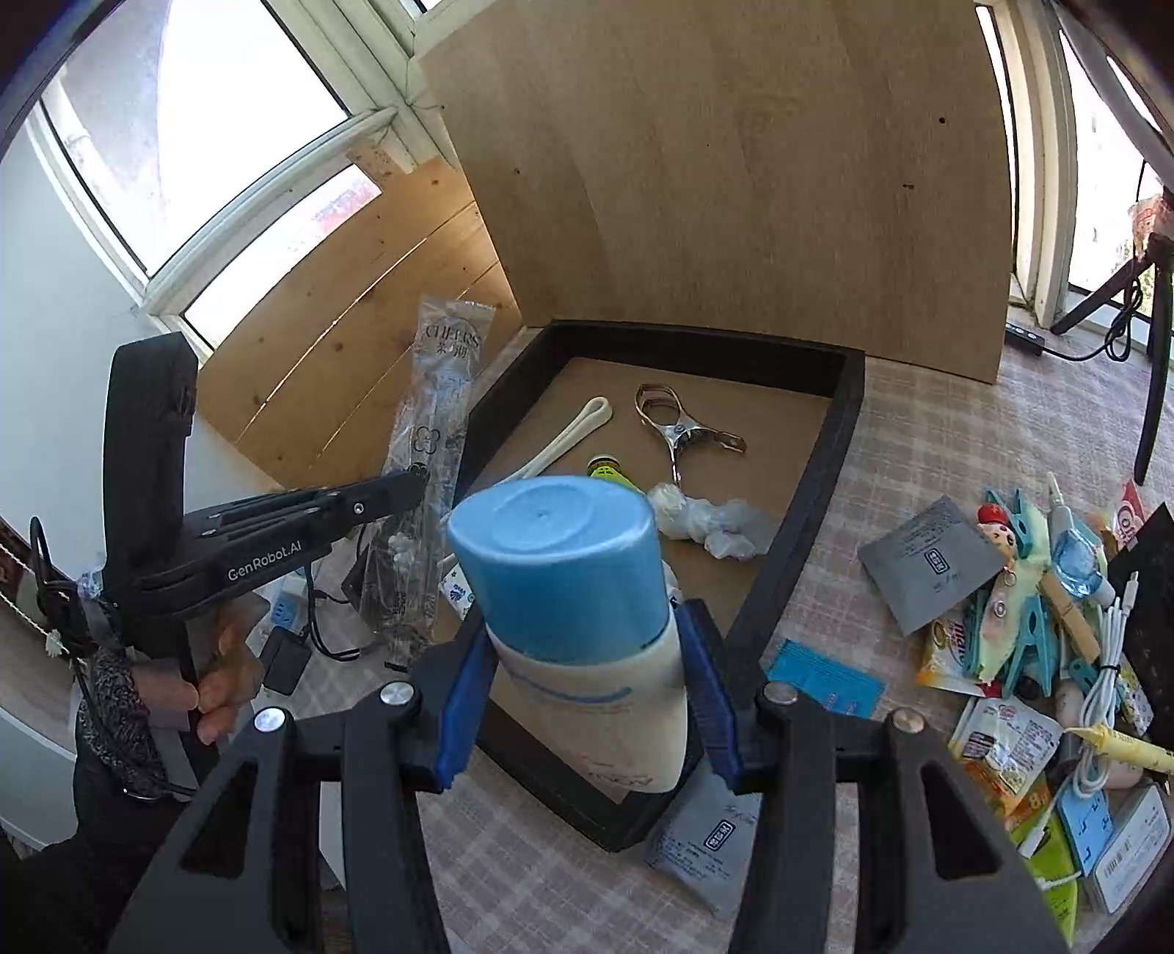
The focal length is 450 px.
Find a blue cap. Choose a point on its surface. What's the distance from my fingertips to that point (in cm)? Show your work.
Where the fingertips would meet: at (592, 614), depth: about 12.9 cm
Blue cap: at (560, 558), depth: about 8.1 cm
Ahead = object depth - fingertip depth = 8.1 - 12.9 = -4.8 cm
Right of the fingertips: about -0.6 cm
Down from the fingertips: about -2.4 cm
Straight-line distance = sqrt(ahead^2 + right^2 + down^2) = sqrt((-4.8)^2 + (-0.6)^2 + (-2.4)^2) = 5.4 cm
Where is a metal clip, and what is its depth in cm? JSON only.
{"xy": [682, 432], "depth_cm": 33.7}
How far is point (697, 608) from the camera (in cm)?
11.0
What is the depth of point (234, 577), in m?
0.114
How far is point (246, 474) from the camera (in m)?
0.416
